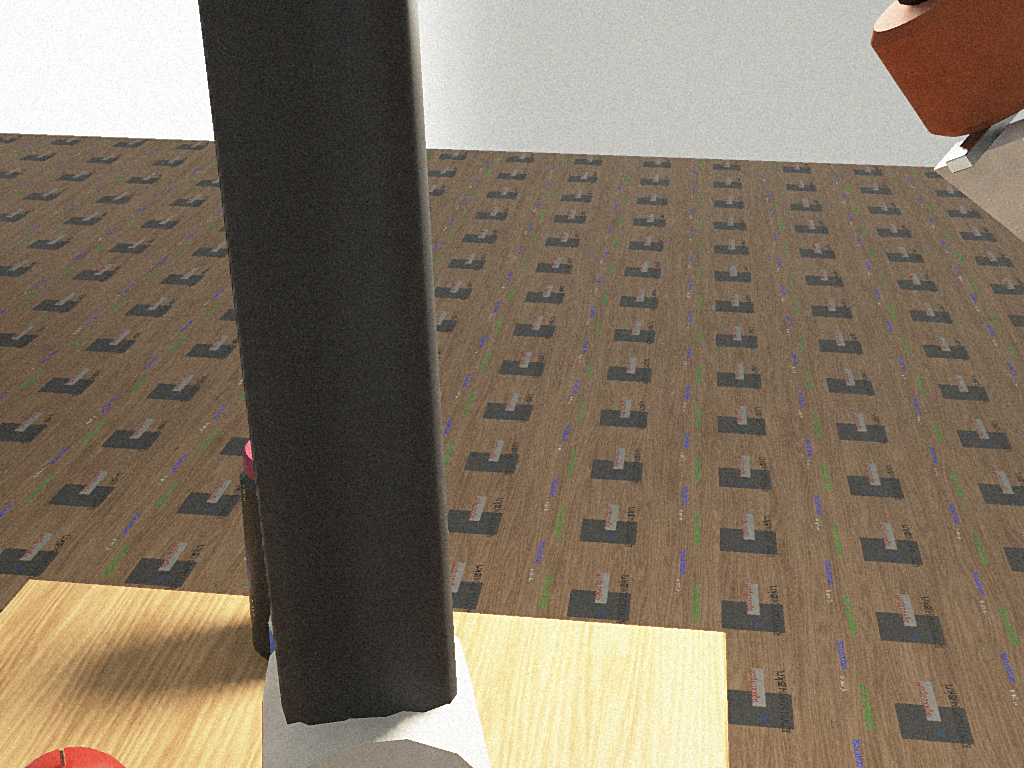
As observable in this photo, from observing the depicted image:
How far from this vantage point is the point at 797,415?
9.988ft

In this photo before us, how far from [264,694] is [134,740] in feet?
0.794

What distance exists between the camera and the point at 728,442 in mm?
2914

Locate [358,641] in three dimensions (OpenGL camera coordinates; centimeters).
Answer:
(-6.4, -10.7, -57.2)

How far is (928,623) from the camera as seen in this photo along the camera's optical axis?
2.279 meters

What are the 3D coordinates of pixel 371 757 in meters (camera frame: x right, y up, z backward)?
(-0.058, -0.155, -0.575)

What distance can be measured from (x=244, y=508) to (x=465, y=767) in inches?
14.71

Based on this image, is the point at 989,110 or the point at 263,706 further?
the point at 263,706

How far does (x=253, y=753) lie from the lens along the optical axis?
0.863 meters

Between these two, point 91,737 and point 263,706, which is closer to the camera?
point 263,706

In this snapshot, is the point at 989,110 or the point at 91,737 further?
the point at 91,737

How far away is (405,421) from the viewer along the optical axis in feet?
1.785

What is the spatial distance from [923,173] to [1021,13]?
4.715 m

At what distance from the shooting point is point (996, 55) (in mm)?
540

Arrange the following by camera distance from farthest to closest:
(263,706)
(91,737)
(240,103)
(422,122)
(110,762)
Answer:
(91,737) > (110,762) > (263,706) > (422,122) > (240,103)

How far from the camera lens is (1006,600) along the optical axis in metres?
2.346

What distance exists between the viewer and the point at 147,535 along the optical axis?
2.532 m

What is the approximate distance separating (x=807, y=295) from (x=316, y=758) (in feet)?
10.996

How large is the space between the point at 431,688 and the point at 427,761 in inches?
1.28

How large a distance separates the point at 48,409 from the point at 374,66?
2743mm

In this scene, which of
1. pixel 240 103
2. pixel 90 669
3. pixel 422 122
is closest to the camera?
pixel 240 103

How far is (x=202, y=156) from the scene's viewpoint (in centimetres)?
518.7

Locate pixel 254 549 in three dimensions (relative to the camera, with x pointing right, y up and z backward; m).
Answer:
(-0.171, -0.110, -0.917)
